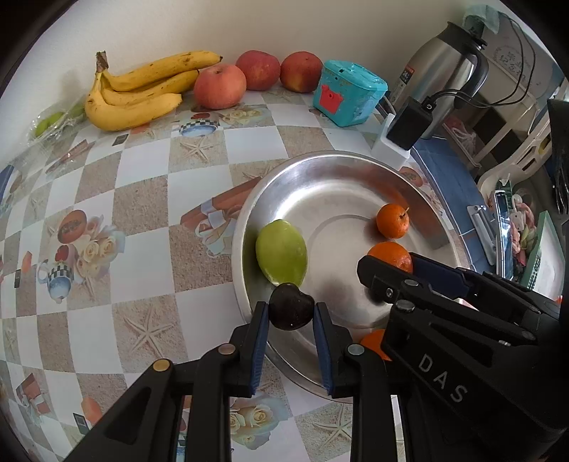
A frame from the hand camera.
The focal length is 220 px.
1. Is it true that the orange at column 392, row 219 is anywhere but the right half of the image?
no
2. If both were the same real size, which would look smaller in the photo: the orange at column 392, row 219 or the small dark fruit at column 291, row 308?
the orange
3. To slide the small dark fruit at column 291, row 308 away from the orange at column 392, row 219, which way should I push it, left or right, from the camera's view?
left
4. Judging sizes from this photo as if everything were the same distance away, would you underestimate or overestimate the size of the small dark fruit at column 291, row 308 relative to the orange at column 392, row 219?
overestimate
